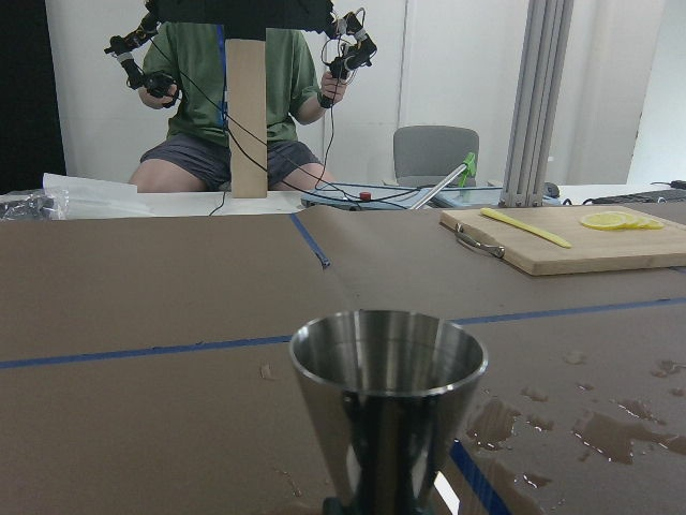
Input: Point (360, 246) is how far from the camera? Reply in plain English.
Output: The distance between the lens and point (360, 246) is 62.1 cm.
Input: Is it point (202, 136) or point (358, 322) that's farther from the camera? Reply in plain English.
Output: When point (202, 136) and point (358, 322) are compared by camera distance, the farther is point (202, 136).
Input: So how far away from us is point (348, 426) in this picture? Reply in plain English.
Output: The camera's distance to point (348, 426) comes out to 15.2 cm.
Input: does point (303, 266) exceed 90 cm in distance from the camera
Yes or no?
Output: No.
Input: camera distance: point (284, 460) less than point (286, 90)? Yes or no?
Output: Yes.
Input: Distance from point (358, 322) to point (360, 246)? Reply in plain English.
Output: The direct distance between point (360, 246) and point (358, 322) works out to 42.6 cm.
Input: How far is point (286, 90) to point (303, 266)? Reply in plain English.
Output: The direct distance between point (286, 90) and point (303, 266) works out to 136.5 cm.
